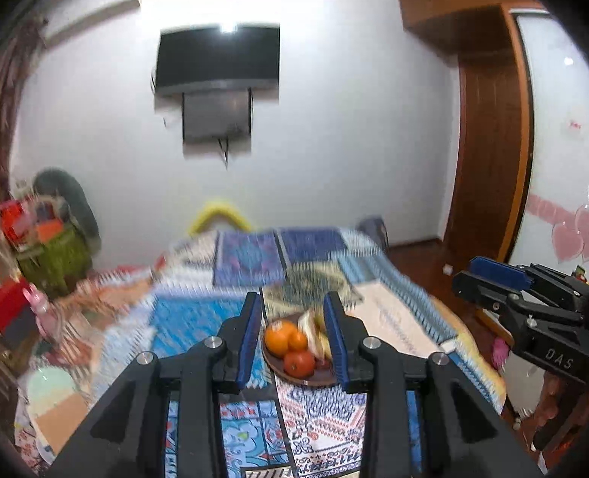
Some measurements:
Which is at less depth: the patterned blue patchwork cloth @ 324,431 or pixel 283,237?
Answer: The patterned blue patchwork cloth @ 324,431
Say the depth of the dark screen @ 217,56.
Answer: 37.6 in
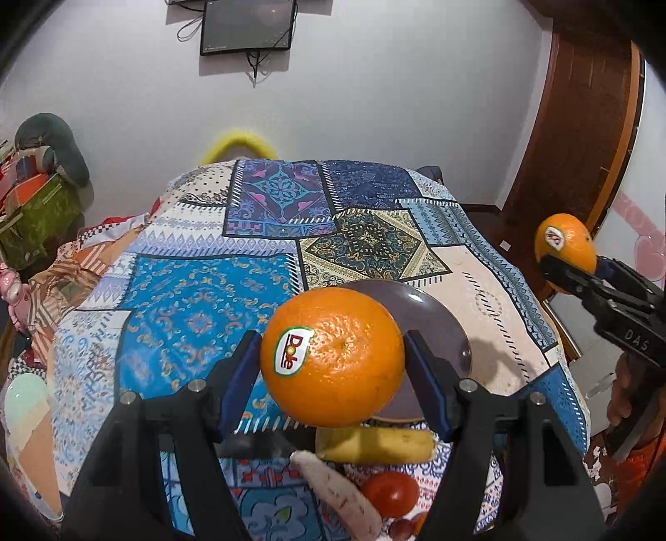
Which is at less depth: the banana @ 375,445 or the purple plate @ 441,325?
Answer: The banana
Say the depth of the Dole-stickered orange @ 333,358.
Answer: 3.6 in
